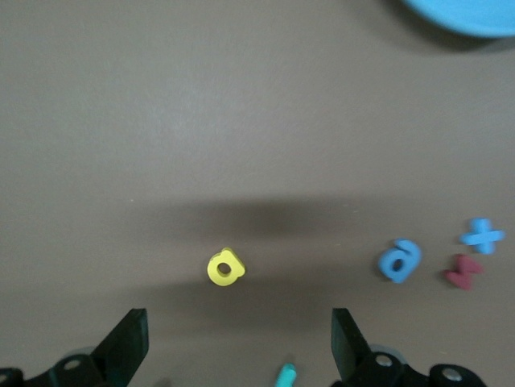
How far ahead of the fingertips is the blue plate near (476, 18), measured along the gripper's pointing direction?
The forward distance from the fingertips along the approach axis to the blue plate is 7 cm.

For the next grasp on the blue plate, shift left or shift right?
With the gripper as reference, the blue plate sits to the right.

